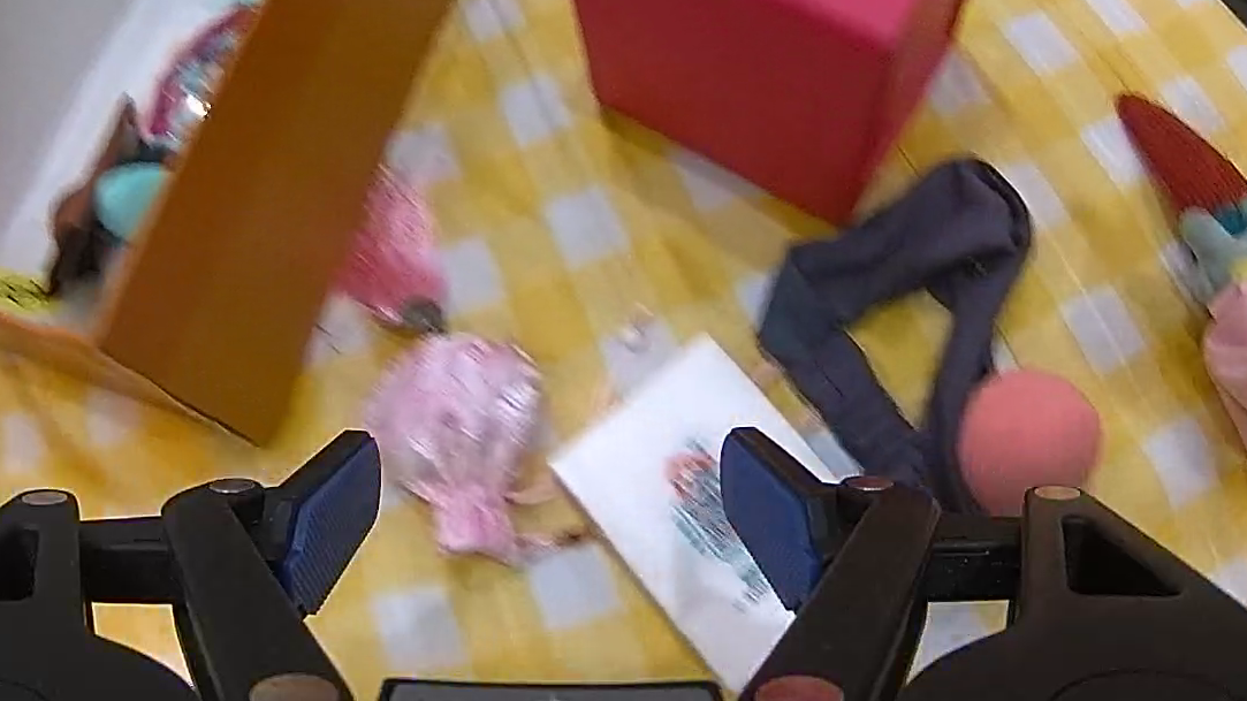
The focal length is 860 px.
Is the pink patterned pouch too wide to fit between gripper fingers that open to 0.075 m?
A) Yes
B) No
B
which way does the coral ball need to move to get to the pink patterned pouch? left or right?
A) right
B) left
B
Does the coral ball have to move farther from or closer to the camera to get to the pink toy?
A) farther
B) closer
A
